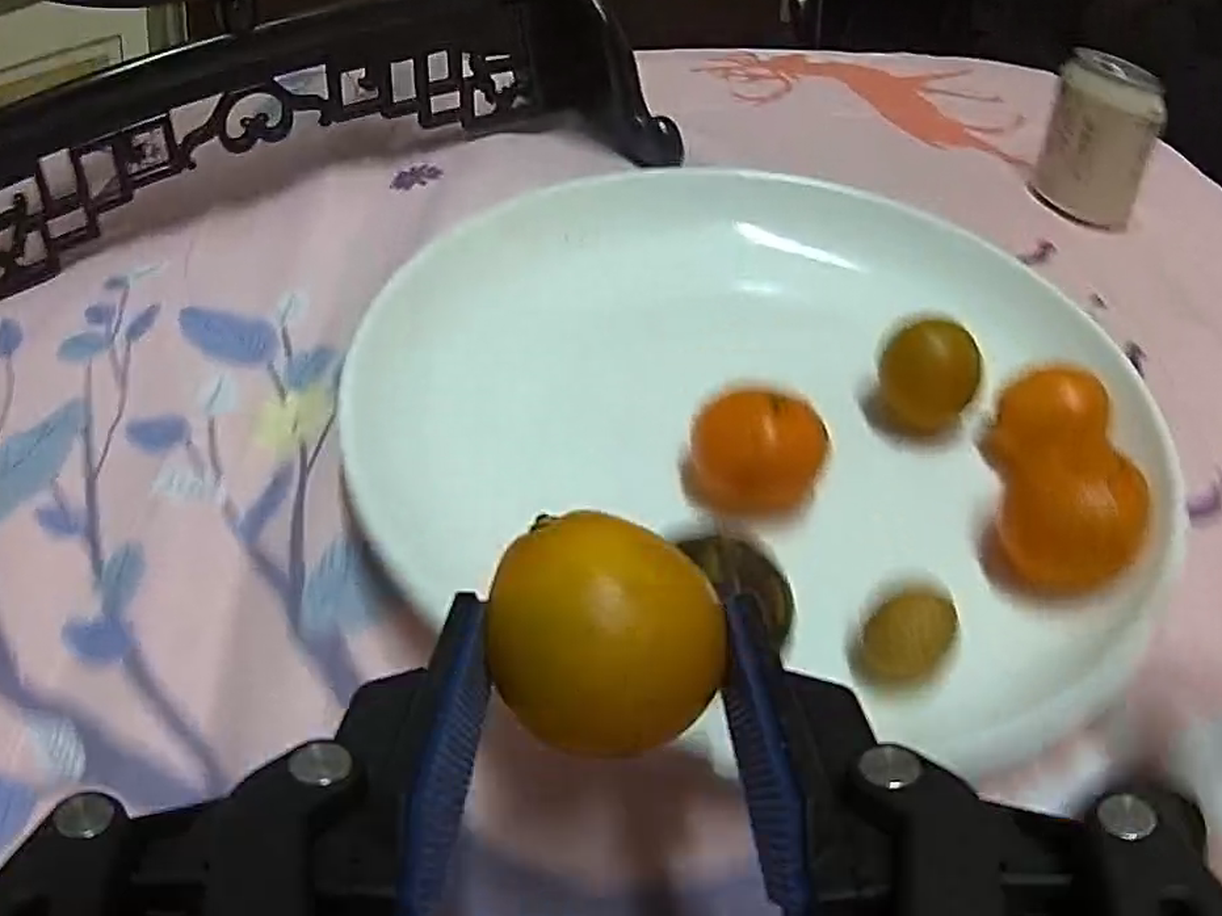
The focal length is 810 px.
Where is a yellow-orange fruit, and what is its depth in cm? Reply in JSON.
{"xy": [605, 633], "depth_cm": 10.6}
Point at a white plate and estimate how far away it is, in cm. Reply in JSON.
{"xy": [550, 337], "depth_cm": 28.0}
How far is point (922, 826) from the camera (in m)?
0.067
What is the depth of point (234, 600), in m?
0.200
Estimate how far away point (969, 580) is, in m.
0.207
